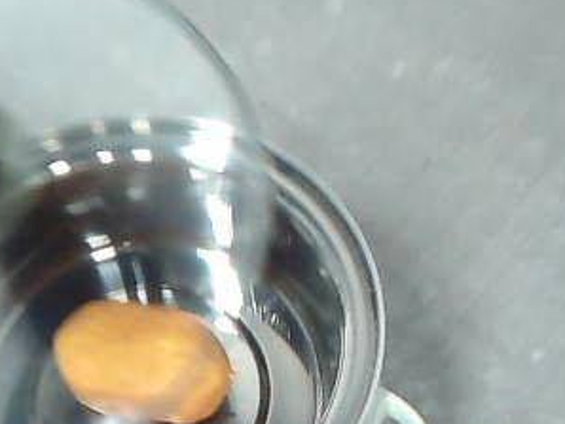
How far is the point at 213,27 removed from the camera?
68.3 cm

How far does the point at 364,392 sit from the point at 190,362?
94 mm

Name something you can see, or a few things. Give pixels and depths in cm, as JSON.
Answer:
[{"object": "oval orange-brown potato", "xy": [145, 364], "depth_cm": 40.6}]

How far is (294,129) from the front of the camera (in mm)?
626

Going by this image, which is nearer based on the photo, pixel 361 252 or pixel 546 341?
pixel 361 252

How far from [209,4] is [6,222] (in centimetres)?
31.4

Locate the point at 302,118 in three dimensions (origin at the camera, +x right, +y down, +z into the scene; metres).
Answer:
(0.014, -0.068, 0.632)

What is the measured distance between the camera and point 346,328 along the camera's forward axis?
0.391 m

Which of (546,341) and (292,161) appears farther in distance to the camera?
(546,341)

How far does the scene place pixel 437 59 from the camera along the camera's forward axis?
66.2 centimetres

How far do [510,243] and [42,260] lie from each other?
0.986 feet

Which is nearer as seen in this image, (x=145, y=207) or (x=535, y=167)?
(x=145, y=207)

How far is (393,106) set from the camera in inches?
25.09

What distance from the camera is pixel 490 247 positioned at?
0.569m

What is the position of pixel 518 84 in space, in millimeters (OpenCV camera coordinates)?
(172, -93, 648)

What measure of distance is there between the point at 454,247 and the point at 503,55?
17.6 cm

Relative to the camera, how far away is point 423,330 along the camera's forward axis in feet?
1.756

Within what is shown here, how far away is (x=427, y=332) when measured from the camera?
534mm
